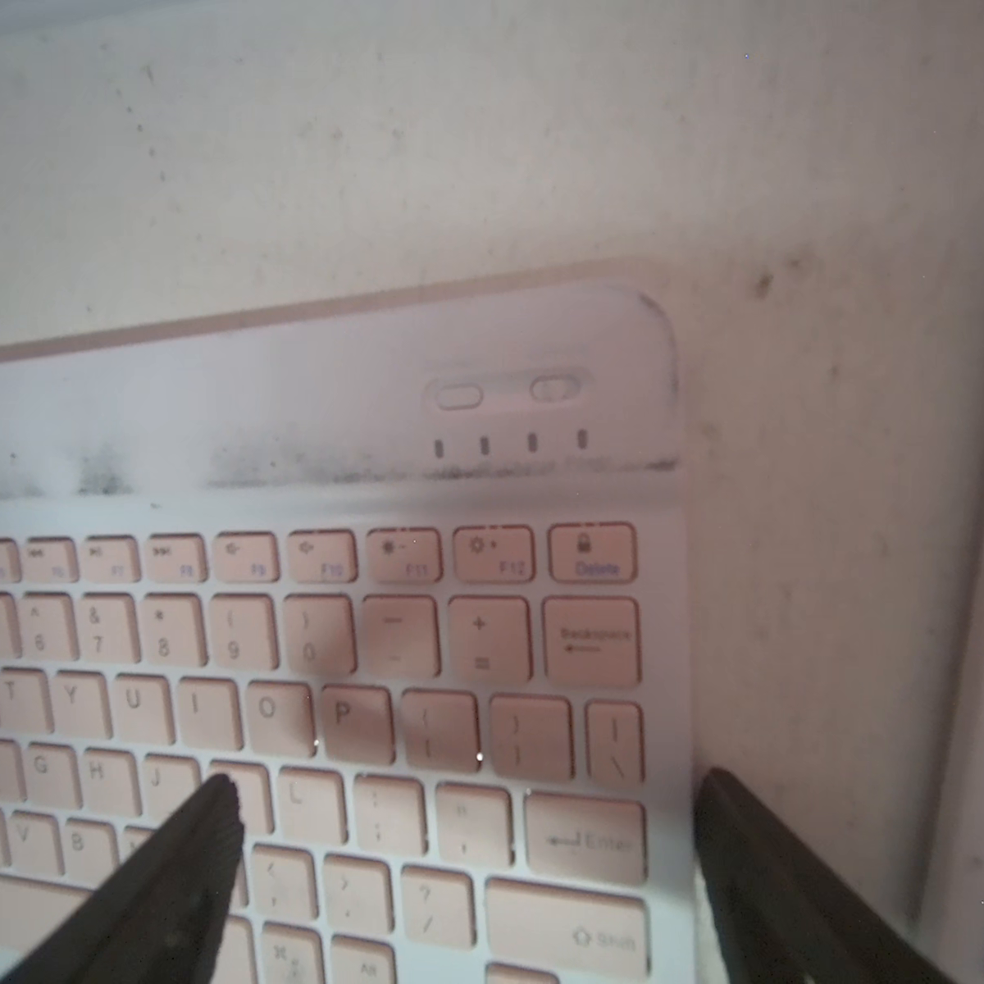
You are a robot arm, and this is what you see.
depth reading for the white keyboard seen at <362, 606> (inches) = 4.3
the white keyboard seen at <362, 606> L-R distance from jaws (inches; use signs: + is left) = 0.8
Wrist camera up/down from the tool axis toward the white keyboard seen at <362, 606> = up
